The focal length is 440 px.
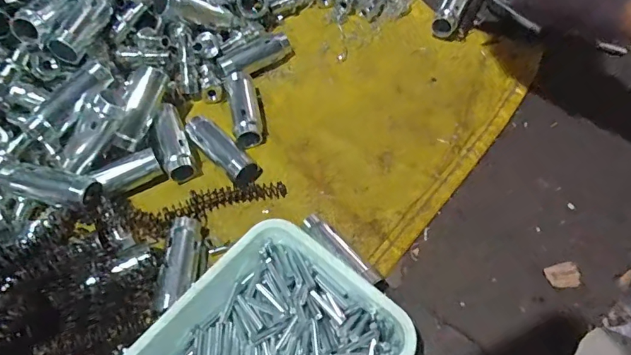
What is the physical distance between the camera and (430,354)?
0.287 metres

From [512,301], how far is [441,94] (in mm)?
188

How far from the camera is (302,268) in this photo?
0.948 feet

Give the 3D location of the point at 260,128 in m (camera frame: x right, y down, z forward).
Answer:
(-0.046, -0.041, 0.365)

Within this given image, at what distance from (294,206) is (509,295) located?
16.6 cm

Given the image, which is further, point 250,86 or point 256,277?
point 250,86

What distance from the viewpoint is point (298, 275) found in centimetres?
28.7

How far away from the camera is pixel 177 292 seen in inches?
11.51

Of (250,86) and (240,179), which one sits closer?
(240,179)

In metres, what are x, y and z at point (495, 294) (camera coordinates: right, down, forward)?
(0.123, 0.080, 0.301)

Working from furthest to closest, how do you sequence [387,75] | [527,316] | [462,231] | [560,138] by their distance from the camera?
[387,75], [560,138], [462,231], [527,316]

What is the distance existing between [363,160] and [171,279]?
0.571 ft

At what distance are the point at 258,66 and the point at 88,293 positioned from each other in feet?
0.779

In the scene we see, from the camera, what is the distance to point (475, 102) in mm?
388

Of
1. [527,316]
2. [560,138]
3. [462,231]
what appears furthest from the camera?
[560,138]

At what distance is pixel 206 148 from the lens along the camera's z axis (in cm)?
35.7

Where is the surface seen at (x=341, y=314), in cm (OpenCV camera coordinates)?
(1.6, 8.6, 27.6)

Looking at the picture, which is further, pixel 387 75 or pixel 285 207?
pixel 387 75

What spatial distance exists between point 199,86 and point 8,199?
0.174 m

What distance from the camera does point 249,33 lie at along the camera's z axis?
1.396ft

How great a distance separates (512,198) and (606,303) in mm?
94

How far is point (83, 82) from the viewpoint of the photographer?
0.330 metres

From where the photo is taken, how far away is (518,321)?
29.3 centimetres
